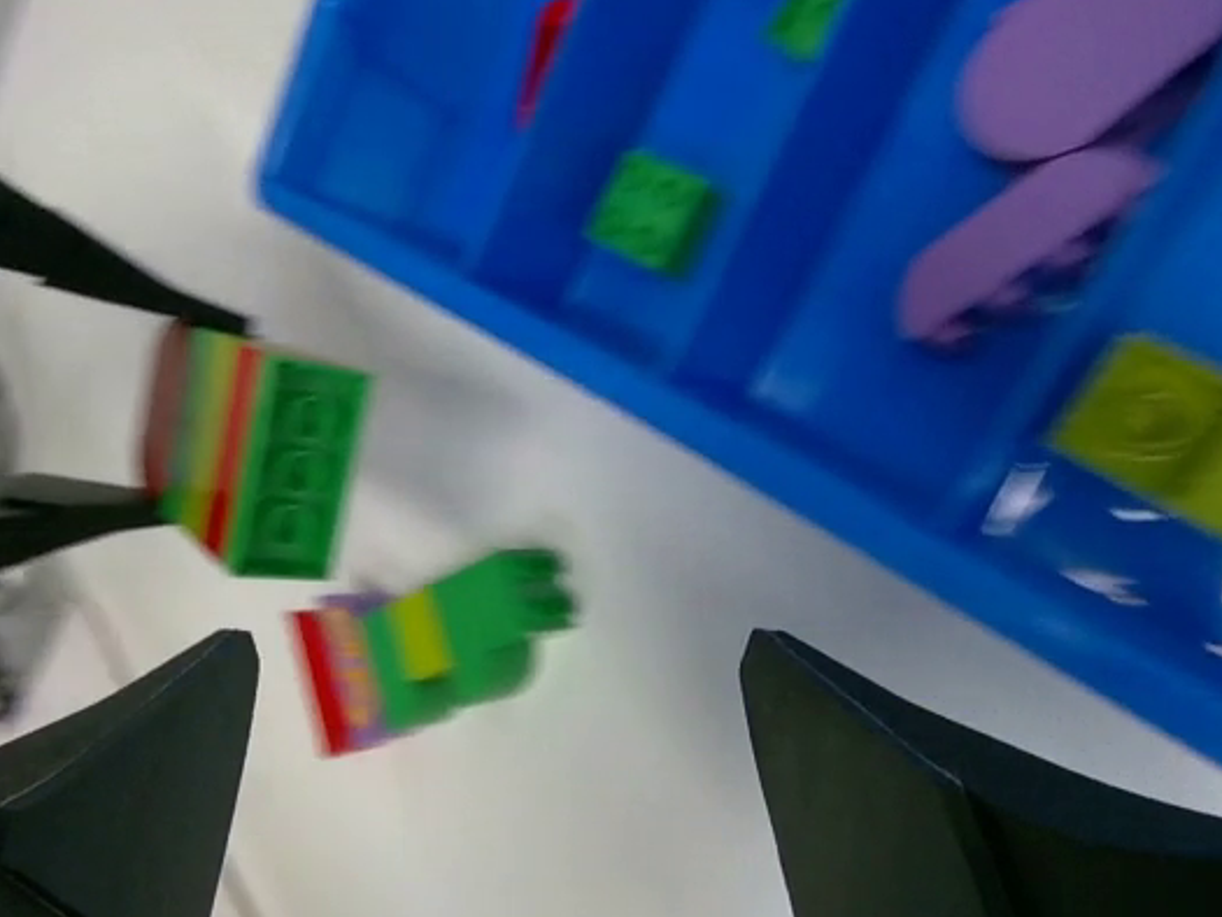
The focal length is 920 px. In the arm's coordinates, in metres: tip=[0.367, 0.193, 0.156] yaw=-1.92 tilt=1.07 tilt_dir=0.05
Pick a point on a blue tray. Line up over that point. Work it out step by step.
Blue tray: pixel (769, 359)
Spot straight below the gripper: (809, 624)
Offset right in the picture ≈ -0.007 m
Offset up in the picture ≈ 0.083 m
Picture right, in the arm's axes = (cos(yaw), sin(yaw)) = (cos(-1.92), sin(-1.92)) = (-0.342, -0.940)
Picture up, in the arm's axes = (-sin(yaw), cos(yaw)) = (0.940, -0.342)
Move = offset right × picture right + offset up × picture up = -0.007 × (-0.342, -0.940) + 0.083 × (0.940, -0.342) = (0.080, -0.022) m
Target = tip + move = (0.367, 0.193) + (0.080, -0.022) = (0.447, 0.171) m
Distance to move = √(0.080² + (-0.022)²) = 0.083 m
Lined up before the move (within 0.02 m)? 0.083 ≥ 0.02, so no
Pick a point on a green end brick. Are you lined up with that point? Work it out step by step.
Green end brick: pixel (655, 212)
Spot straight below the gripper: (809, 624)
Offset right in the picture ≈ -0.038 m
Offset up in the picture ≈ 0.133 m
Picture right, in the arm's axes = (cos(yaw), sin(yaw)) = (cos(-1.92), sin(-1.92)) = (-0.342, -0.940)
Picture up, in the arm's axes = (-sin(yaw), cos(yaw)) = (0.940, -0.342)
Move = offset right × picture right + offset up × picture up = -0.038 × (-0.342, -0.940) + 0.133 × (0.940, -0.342) = (0.138, -0.010) m
Target = tip + move = (0.367, 0.193) + (0.138, -0.010) = (0.505, 0.183) m
Distance to move = √(0.138² + (-0.010)²) = 0.138 m
Lined up (within 0.02 m)? 0.138 ≥ 0.02, so no
